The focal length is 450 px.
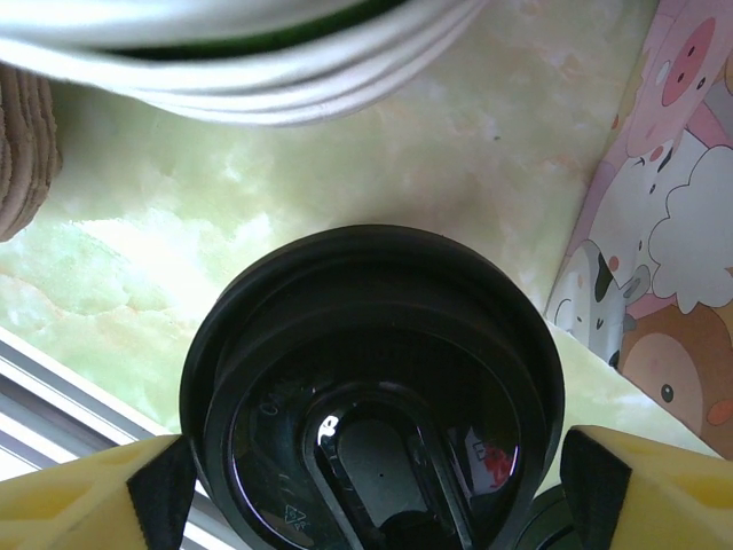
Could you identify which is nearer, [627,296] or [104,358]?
[627,296]

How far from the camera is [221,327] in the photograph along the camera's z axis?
3.71 inches

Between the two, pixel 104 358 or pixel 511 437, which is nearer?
pixel 511 437

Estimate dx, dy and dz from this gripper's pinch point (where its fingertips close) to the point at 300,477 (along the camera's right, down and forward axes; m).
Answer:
(-0.016, 0.005, -0.003)

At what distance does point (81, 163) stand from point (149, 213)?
0.035 metres

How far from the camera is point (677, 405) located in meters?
0.127

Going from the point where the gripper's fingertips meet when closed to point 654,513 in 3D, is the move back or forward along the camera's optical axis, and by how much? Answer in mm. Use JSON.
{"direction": "back", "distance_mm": 28}

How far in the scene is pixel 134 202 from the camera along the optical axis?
197 mm

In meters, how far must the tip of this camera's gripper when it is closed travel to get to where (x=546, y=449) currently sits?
0.036

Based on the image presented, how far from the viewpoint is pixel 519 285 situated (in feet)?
0.694

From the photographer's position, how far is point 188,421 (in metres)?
0.099

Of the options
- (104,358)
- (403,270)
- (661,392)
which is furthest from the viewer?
(104,358)

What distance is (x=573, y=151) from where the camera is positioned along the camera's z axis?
196mm

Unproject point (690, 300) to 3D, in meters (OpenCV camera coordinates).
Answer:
(0.091, 0.007, 0.125)

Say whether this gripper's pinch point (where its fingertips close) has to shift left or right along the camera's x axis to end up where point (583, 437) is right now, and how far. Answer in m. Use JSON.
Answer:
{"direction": "right", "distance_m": 0.039}

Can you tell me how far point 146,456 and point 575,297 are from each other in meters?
0.171

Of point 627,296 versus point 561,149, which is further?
point 561,149

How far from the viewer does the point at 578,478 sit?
3.41 inches

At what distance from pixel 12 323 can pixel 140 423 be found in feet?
0.250

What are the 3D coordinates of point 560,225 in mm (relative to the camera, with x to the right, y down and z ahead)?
(88, -23, 204)

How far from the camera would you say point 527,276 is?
0.210 meters

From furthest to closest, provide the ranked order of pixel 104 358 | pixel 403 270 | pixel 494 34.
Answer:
pixel 104 358
pixel 494 34
pixel 403 270

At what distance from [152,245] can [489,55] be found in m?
0.169

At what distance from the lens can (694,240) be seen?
4.91 inches

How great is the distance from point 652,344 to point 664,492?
9.0cm

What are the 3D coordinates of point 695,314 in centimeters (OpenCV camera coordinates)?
(9.0, 1.1, 12.2)

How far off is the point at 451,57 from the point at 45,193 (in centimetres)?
16.3
